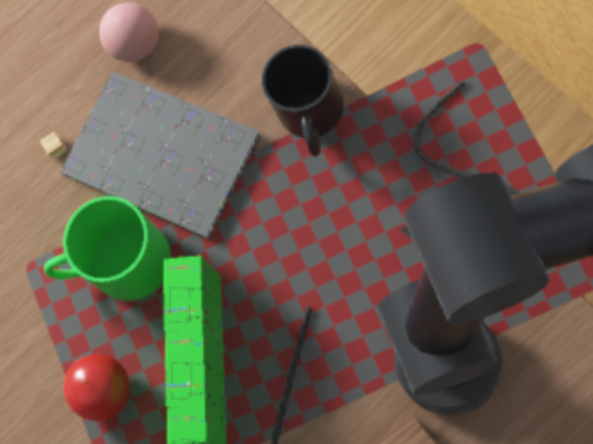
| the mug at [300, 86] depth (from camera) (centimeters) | 153 |
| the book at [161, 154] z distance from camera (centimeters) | 153 |
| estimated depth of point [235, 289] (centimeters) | 148 |
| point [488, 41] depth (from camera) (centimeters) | 223 |
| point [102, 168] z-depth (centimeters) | 153 |
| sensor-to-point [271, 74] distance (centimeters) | 147 |
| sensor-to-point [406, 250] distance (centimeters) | 146 |
